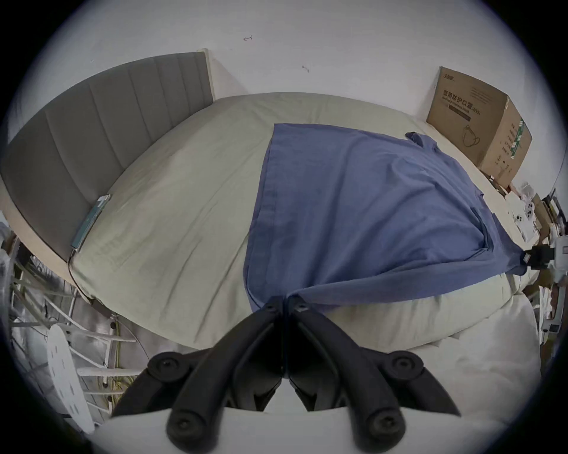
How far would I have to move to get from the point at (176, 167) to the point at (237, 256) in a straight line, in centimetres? 27.8 centimeters
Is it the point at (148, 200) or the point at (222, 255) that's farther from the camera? The point at (148, 200)
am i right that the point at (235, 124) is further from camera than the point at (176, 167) Yes
